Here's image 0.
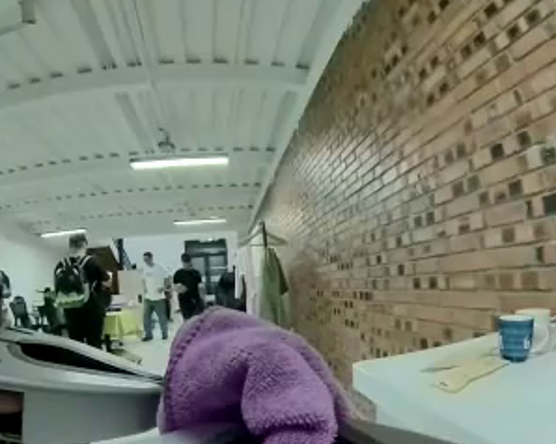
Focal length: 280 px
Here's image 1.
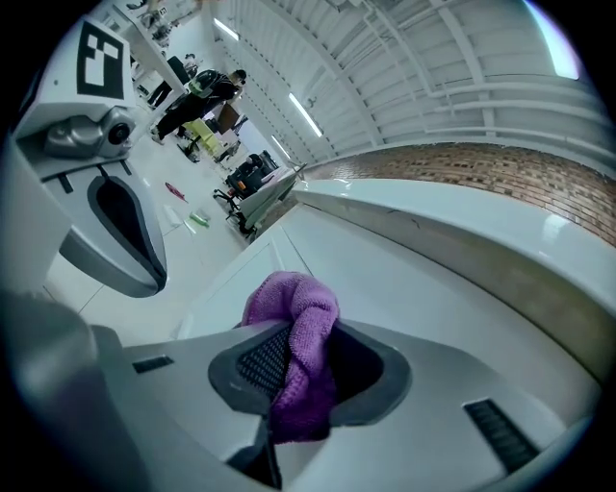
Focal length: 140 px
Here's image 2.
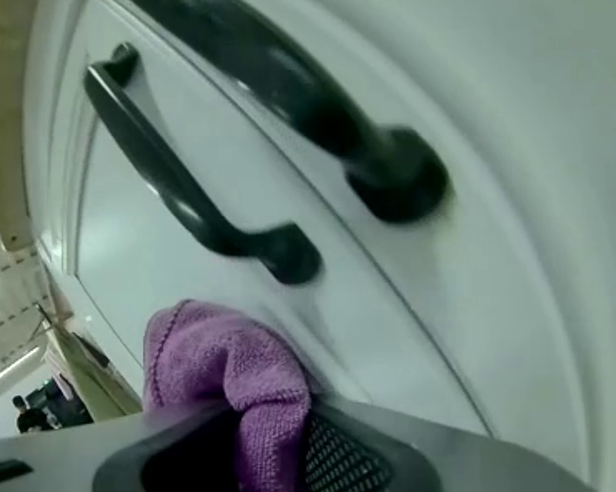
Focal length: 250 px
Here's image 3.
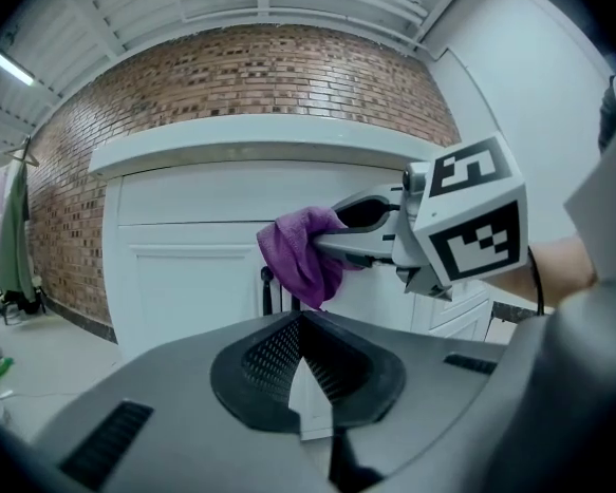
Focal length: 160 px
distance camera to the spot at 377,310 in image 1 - 0.10 meters
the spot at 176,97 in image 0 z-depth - 2.79 meters
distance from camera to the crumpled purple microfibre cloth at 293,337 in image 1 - 0.09 meters
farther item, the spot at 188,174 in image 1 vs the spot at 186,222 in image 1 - The spot at 188,174 in image 1
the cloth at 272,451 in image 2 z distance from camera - 0.07 meters
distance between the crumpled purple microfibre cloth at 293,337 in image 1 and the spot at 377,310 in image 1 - 0.07 meters
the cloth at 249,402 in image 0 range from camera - 0.08 meters
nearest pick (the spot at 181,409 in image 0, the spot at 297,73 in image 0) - The spot at 181,409 in image 0
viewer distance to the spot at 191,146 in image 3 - 0.15 meters
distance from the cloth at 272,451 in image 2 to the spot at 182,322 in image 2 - 0.07 meters
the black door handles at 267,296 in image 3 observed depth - 0.20 meters
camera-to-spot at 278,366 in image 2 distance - 0.09 meters
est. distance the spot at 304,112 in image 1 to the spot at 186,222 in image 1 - 3.08 meters
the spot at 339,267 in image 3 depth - 0.20 meters
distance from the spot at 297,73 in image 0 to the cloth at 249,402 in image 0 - 2.85 meters
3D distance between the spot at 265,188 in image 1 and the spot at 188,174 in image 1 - 1.38 meters
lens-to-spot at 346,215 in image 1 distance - 0.20 meters
